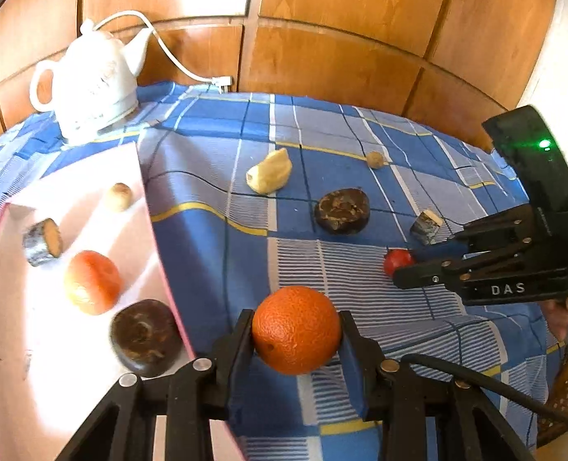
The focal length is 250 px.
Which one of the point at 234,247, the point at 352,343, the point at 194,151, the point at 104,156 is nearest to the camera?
the point at 352,343

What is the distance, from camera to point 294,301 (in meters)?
0.10

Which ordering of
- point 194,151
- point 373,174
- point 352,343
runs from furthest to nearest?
point 373,174 → point 194,151 → point 352,343

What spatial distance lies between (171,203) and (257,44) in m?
0.40

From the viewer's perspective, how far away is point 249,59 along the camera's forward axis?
1.384 feet

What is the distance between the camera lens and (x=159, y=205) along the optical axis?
19.6 cm

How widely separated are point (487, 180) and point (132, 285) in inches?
22.28

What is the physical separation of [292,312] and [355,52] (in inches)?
21.06

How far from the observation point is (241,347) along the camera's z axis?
0.08 m

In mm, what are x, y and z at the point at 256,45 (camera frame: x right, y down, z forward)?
(-59, -368, 401)

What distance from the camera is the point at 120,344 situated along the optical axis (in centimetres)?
10.2

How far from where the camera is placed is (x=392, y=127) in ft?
1.47

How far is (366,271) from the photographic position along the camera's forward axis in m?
0.20

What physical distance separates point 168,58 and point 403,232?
0.53 meters

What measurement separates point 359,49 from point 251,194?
1.393 ft

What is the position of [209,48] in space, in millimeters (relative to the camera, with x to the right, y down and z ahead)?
(-149, -364, 390)

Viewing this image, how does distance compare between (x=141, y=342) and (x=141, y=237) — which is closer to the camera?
(x=141, y=342)

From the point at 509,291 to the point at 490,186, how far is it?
0.38 m

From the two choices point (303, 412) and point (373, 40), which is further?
point (373, 40)

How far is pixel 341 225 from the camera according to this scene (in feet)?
0.66

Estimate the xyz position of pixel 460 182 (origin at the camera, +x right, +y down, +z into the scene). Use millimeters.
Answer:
(308, -91, 362)

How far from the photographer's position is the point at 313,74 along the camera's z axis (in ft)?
1.49
